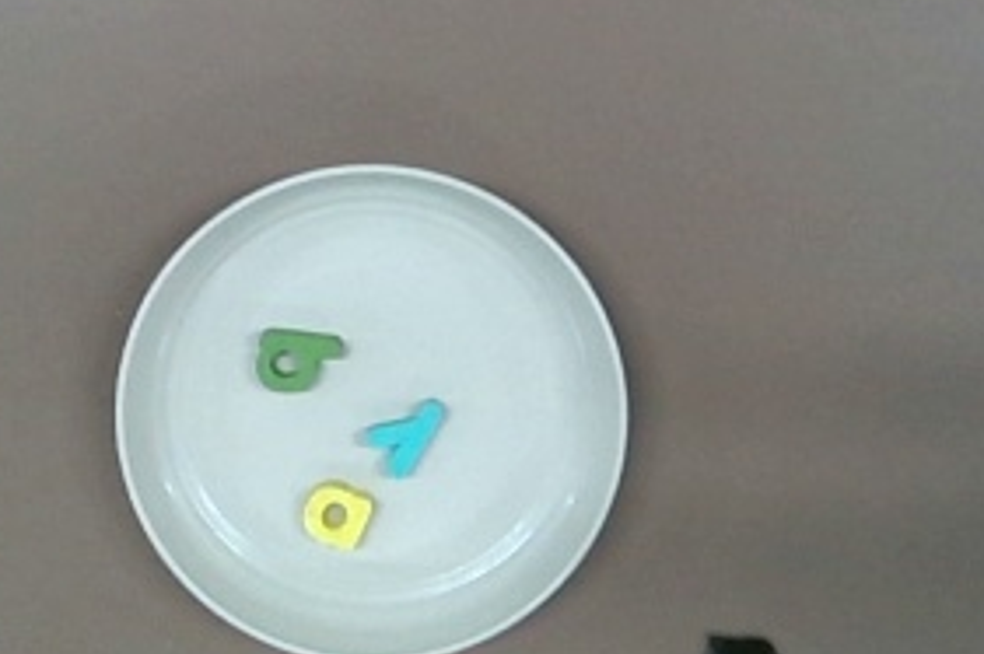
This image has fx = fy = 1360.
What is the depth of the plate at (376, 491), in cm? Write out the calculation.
True span ≈ 19.8 cm
Opposite edges: (117, 414), (625, 414)
Span in the image = 625 − 117 = 508 px
Depth = focal length × true span ÷ span in the image = 1360 × 19.8 ÷ 508 = 53.0 cm
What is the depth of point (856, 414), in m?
0.54
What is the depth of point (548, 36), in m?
0.54
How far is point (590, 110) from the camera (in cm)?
53.7
